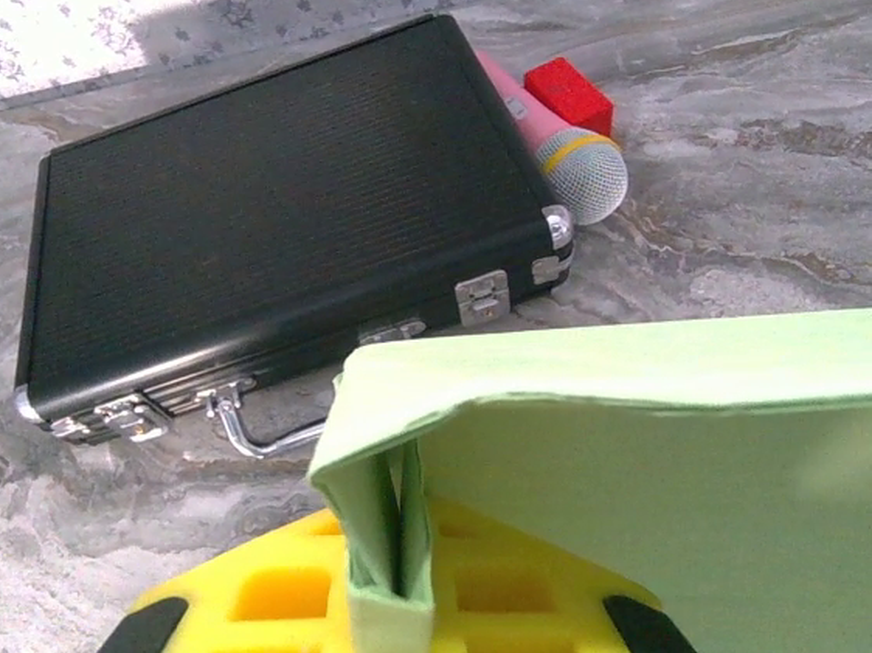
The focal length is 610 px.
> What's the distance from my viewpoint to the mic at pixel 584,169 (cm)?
Roughly 32.7 cm from the viewpoint.
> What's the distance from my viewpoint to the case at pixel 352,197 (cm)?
Roughly 32.7 cm from the viewpoint.
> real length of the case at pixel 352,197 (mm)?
around 290 mm
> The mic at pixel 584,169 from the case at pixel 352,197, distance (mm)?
Around 125 mm, point to point.
